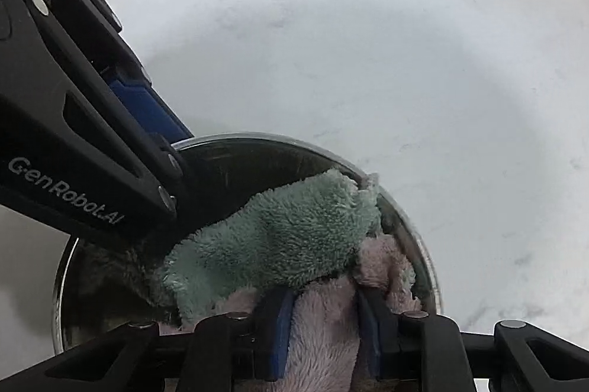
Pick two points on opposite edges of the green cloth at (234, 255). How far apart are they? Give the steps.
True size: about 7.6 cm
Edges: (149, 284), (377, 207)
Size in the image = sqrt((377 - 149)^2 + (284 - 207)^2) = 241 px
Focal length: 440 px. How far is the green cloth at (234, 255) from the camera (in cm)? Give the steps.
Distance = focal length * true size / size in the image = 440 * 7.6 / 241 = 13.9 cm
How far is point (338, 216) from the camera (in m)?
0.133
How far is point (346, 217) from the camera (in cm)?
13.3
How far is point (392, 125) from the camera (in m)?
0.255
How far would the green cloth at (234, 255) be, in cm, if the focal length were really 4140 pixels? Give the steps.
Distance = focal length * true size / size in the image = 4140 * 7.6 / 241 = 130.6 cm
